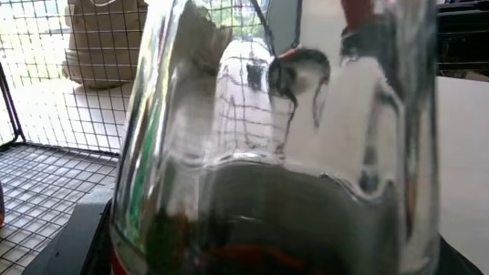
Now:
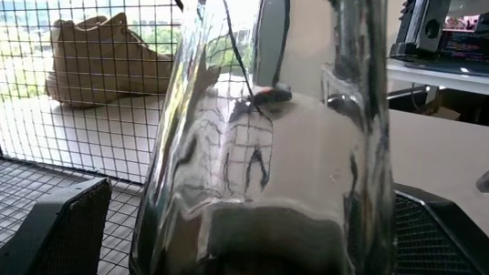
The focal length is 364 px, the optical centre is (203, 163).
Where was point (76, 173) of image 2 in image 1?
[103, 156]
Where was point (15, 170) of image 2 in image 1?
[40, 156]
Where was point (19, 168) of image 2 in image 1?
[44, 153]
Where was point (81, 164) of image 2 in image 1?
[108, 146]
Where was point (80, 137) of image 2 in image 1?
[106, 118]
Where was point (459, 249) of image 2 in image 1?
out of view
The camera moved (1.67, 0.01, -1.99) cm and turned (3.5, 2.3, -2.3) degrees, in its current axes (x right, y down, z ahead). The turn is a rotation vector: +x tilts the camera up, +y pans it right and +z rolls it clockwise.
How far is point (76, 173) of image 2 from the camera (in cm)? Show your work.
Same point in image 1: (103, 156)
Lens distortion: small
Corrected for the turn = (103, 156) rotated by (-3.5, -2.3, 2.3) degrees = (87, 174)
Parallax in x = 87 - 76 = 11 px
Pixels from centre = 87 - 203 = -116 px
Depth = (focal length * move right - pixels from centre * move ahead) / parallax = (364 * 1.67 - (-116) * (-1.99)) / 11 = (607.88 - 230.84) / 11 = 377.04 / 11 = 34.3 cm
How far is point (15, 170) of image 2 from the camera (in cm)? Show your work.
Same point in image 1: (40, 156)
Lens distortion: small
Corrected for the turn = (40, 156) rotated by (-3.5, -2.3, 2.3) degrees = (22, 171)
Parallax in x = 22 - 15 = 7 px, too small to triangulate
Estimated depth ≈ 34.6 cm
